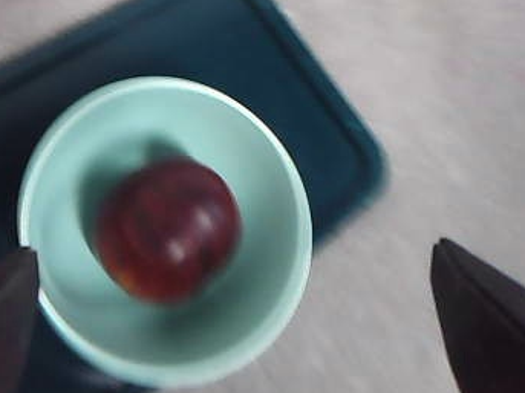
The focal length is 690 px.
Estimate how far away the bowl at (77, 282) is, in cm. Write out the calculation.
True size ≈ 12.8 cm
Edge pixels: (121, 82), (213, 380)
Size in the image = √((213 - 121)² + (380 - 82)²) = 312 px
Distance = focal length × true size / size in the image = 690 × 12.8 / 312 = 28.3 cm
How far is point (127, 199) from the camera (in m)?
0.303
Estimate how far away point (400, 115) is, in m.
0.414
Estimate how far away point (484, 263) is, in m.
0.110
